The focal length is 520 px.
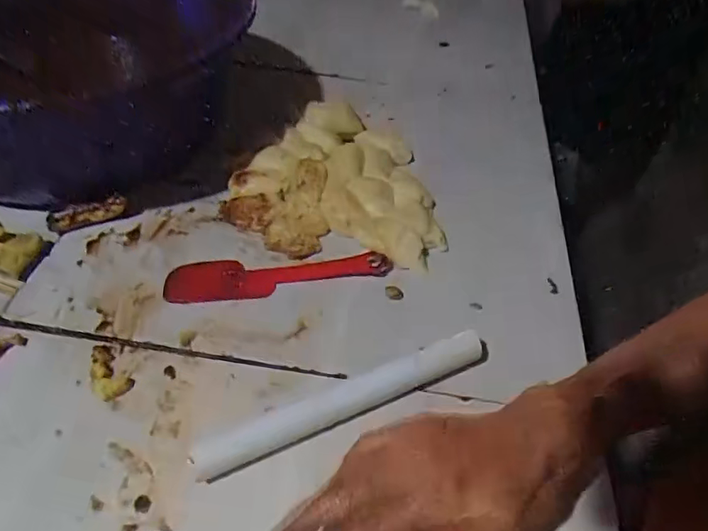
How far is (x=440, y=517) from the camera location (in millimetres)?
261

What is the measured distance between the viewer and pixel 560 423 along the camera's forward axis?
305 mm

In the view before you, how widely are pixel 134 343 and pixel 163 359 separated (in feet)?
0.099

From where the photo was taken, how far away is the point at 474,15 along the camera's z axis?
656 millimetres

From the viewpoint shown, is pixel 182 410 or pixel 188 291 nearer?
pixel 182 410

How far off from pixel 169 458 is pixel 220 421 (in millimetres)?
43

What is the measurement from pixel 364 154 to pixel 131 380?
33.9 centimetres

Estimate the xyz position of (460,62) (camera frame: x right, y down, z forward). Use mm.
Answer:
(163, -308, 798)

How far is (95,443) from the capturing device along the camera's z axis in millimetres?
373

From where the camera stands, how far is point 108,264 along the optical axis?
492 millimetres

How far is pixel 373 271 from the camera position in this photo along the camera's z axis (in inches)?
19.63

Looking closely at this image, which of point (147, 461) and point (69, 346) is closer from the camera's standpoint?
point (147, 461)

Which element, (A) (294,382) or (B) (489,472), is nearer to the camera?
(B) (489,472)

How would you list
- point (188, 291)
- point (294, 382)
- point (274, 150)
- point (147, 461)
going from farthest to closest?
point (274, 150) → point (188, 291) → point (294, 382) → point (147, 461)

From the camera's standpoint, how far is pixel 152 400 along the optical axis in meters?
0.400

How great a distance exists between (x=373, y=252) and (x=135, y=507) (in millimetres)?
287

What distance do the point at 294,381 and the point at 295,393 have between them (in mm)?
12

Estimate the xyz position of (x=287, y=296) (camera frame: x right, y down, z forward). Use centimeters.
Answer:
(-6.0, 2.8, 47.1)

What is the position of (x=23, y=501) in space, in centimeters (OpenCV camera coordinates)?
(-24.9, 17.7, 39.4)

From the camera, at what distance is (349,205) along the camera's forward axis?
541 mm

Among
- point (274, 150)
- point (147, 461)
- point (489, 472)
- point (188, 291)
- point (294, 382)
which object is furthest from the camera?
point (274, 150)

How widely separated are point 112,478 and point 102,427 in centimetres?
4.0

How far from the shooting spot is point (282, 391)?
41.1cm
